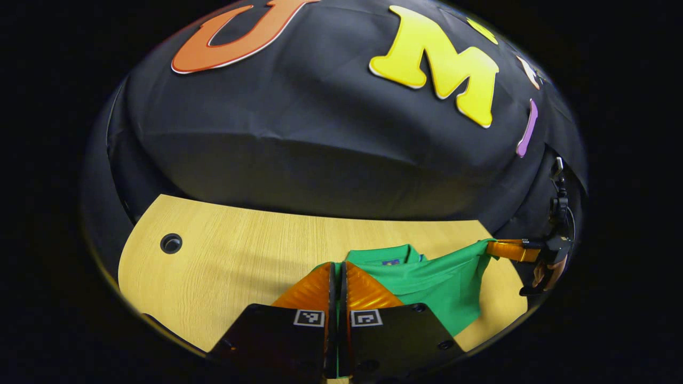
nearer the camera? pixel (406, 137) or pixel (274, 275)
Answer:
Pixel (274, 275)
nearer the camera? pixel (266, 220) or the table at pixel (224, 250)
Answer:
The table at pixel (224, 250)
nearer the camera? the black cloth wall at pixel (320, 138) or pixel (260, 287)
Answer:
Pixel (260, 287)
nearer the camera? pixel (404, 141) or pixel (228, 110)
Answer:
Pixel (228, 110)
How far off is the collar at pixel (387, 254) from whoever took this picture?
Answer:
12 inches
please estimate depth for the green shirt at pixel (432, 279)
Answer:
10 inches
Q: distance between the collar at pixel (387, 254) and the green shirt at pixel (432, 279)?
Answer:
4 inches
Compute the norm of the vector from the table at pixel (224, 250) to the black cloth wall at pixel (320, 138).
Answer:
11 inches
